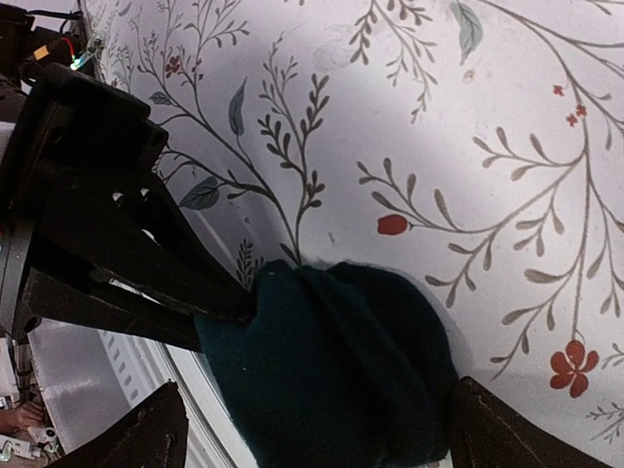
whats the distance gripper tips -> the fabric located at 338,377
~11 millimeters
